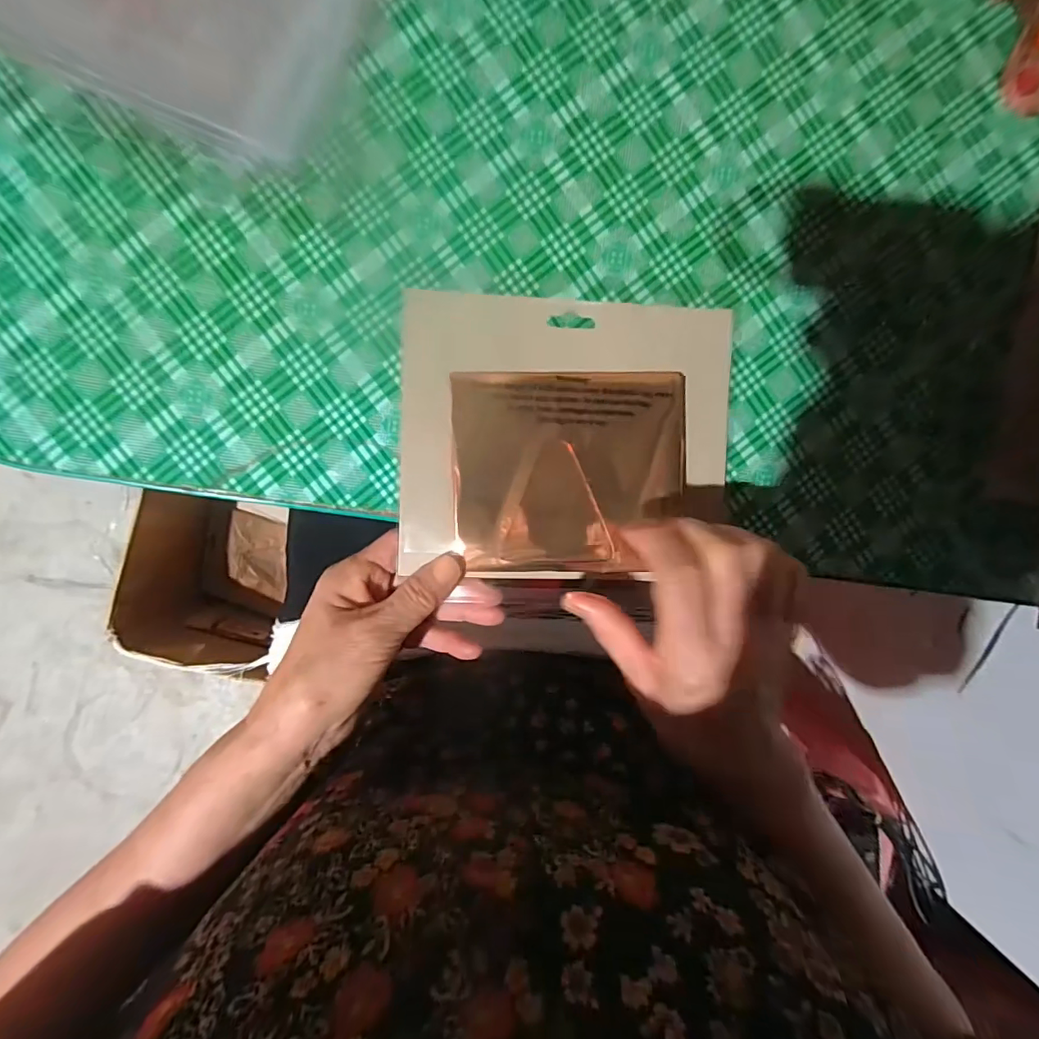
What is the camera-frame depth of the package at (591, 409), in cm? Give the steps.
Edge pixels: (399, 434), (727, 434)
True size across the line of sight ≈ 19.2 cm
Apparent size = 727 - 399 = 328 px
Focal length ≈ 520 px
Distance from the camera = focal length × true size / apparent size = 520 × 19.2 / 328 = 30.4 cm
